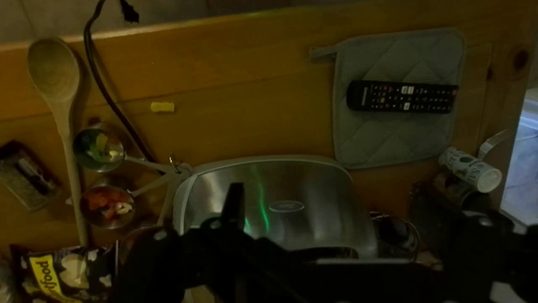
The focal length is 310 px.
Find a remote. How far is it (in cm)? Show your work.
Location: (402, 97)
Endpoints: (401, 111), (402, 82)
Size in pixels = √((402 − 401)² + (111 − 82)²) = 29 px
Real size ≈ 4.3 cm
Depth = focal length × real size / size in pixels = 310 × 4.3 / 29 = 46.0 cm
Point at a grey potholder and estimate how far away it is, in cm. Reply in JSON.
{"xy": [378, 145], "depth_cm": 50.6}
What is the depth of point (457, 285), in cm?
7.6
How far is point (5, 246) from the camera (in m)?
0.451
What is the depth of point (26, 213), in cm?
43.8
